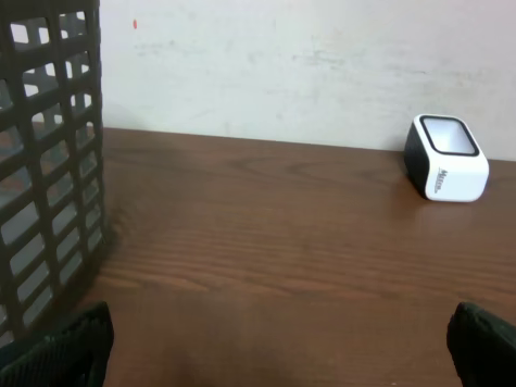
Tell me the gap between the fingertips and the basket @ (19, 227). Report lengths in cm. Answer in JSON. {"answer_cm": 17.7}
